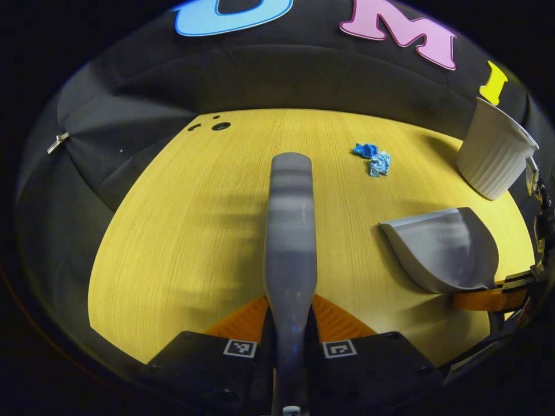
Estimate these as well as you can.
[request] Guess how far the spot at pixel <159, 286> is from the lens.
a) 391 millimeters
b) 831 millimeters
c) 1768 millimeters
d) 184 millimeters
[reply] d) 184 millimeters
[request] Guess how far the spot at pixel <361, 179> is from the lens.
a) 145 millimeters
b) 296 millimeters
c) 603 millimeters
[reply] b) 296 millimeters
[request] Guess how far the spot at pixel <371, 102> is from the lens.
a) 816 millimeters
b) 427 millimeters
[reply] b) 427 millimeters
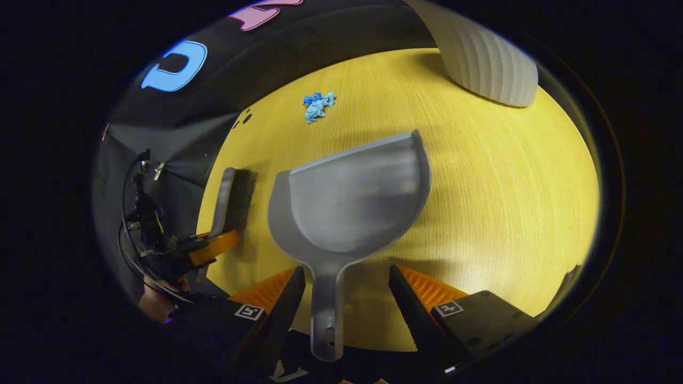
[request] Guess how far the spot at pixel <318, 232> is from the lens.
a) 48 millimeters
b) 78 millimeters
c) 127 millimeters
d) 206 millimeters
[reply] d) 206 millimeters
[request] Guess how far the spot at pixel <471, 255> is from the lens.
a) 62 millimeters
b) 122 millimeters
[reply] b) 122 millimeters
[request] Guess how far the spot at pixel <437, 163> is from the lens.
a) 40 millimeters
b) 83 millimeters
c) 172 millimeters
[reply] c) 172 millimeters
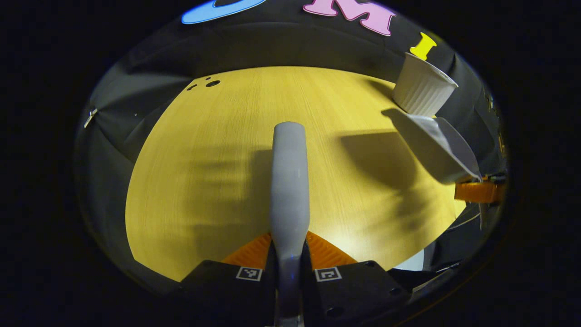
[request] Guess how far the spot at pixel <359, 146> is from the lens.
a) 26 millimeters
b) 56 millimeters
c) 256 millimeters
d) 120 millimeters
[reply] c) 256 millimeters
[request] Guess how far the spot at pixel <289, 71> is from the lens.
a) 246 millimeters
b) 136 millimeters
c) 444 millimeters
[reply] c) 444 millimeters
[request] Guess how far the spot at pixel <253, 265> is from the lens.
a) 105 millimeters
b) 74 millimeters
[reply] b) 74 millimeters
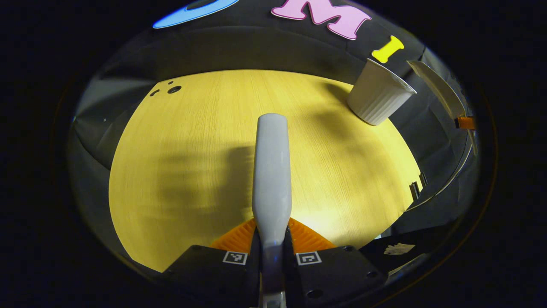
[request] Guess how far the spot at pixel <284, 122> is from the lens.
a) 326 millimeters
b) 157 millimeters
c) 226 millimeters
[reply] b) 157 millimeters
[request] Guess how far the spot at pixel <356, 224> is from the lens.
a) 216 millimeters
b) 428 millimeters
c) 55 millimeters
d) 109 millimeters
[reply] a) 216 millimeters
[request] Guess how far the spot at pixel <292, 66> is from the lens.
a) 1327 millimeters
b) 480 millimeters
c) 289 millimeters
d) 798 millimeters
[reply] b) 480 millimeters
